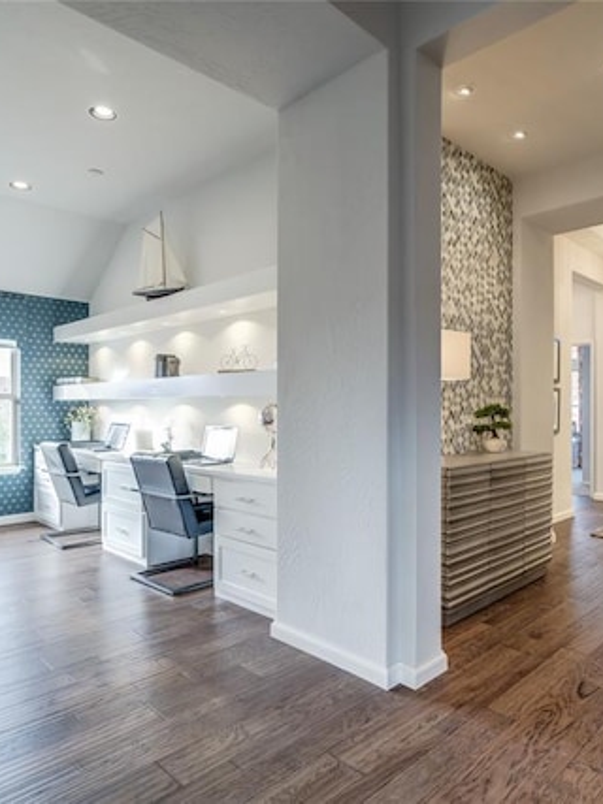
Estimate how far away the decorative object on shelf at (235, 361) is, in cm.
485.4
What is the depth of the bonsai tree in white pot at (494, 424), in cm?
425.8
